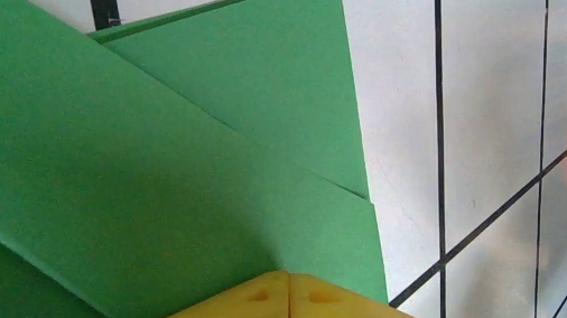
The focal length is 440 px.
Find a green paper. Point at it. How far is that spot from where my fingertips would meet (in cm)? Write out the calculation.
Where the fingertips would meet: pixel (283, 297), depth ~ 9.4 cm
Green paper: pixel (89, 167), depth ~ 6.1 cm
Ahead = object depth - fingertip depth = 6.1 - 9.4 = -3.3 cm
Right of the fingertips ~ -2.8 cm
Down from the fingertips ~ -3.0 cm
Straight-line distance = sqrt(ahead**2 + right**2 + down**2) = sqrt((-3.3)**2 + (-2.8)**2 + (-3.0)**2) = 5.3 cm
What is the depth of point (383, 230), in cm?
12.3
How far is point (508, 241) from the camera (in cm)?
19.4
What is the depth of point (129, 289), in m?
0.067
